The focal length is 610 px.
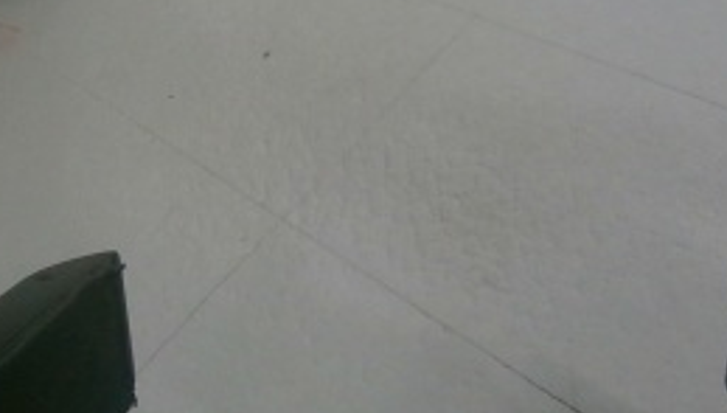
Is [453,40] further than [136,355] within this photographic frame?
Yes

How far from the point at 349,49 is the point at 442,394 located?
0.120 m

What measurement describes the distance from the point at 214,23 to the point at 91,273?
0.166 metres

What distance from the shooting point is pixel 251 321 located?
159 millimetres

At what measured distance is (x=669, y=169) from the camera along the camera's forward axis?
0.164 m

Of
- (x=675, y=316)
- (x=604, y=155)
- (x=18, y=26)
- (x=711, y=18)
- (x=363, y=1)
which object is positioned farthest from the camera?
(x=18, y=26)

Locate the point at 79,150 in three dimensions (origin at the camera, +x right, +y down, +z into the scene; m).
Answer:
(-0.093, -0.018, 0.202)

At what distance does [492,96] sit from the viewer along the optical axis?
18.7 cm

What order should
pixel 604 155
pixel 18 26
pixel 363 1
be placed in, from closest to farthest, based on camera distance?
pixel 604 155 < pixel 363 1 < pixel 18 26

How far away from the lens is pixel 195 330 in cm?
16.0

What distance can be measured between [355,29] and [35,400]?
17.1 centimetres

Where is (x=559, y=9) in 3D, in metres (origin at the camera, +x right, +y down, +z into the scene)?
(0.065, -0.065, 0.203)

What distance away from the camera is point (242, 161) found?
189mm

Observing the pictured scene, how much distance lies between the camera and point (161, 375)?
0.154 m

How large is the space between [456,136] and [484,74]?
26 mm

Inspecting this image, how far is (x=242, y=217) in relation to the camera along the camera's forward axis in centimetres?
17.7

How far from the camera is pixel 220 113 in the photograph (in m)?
0.201

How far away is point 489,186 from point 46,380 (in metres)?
0.126

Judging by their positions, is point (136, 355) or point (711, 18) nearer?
point (136, 355)

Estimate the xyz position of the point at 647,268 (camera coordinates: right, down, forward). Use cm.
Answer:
(7.1, 1.5, 15.0)

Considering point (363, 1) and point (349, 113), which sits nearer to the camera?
point (349, 113)

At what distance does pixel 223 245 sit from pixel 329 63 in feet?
0.240

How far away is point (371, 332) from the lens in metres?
0.152
